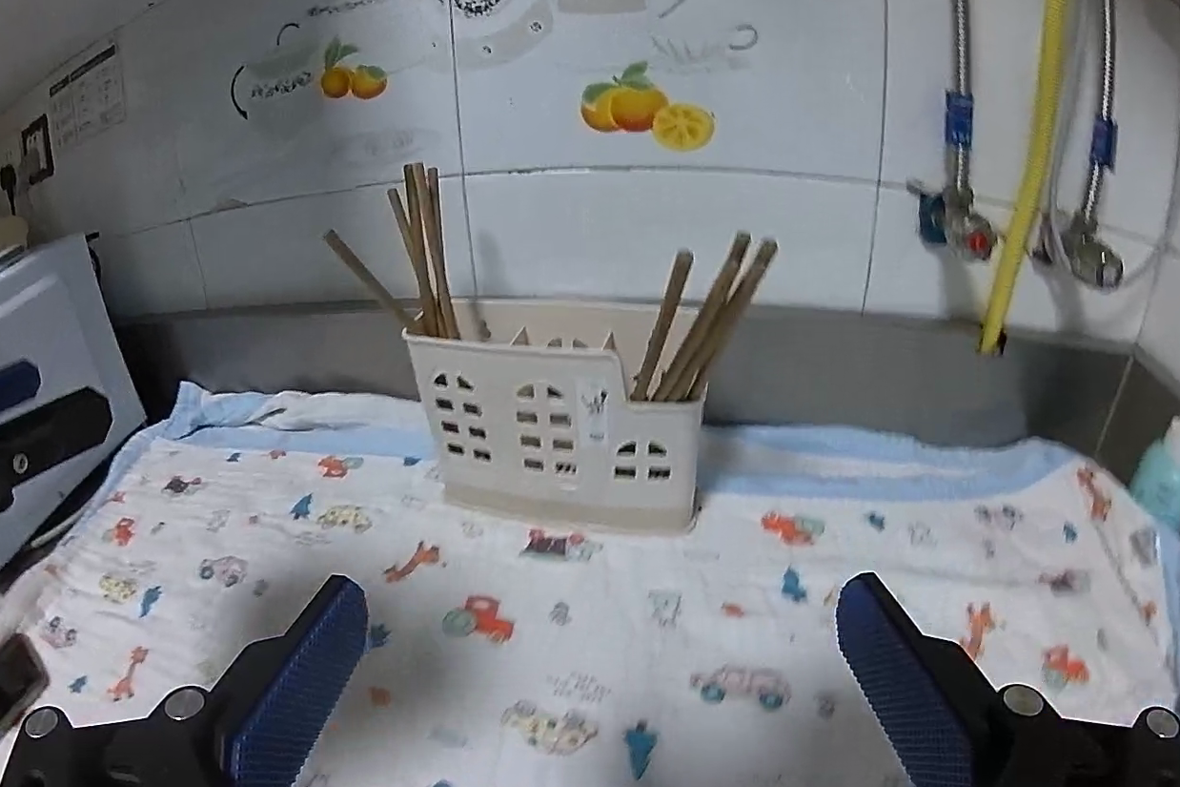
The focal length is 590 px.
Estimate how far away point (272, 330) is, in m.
0.515
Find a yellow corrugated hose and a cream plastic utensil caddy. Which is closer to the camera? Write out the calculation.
Yellow corrugated hose: pixel (1041, 152), depth: about 32.0 cm
Cream plastic utensil caddy: pixel (539, 432), depth: about 37.7 cm
Compare the depths: 32.0 < 37.7
Closer: yellow corrugated hose
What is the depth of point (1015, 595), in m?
0.319
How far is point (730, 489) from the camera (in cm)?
44.2
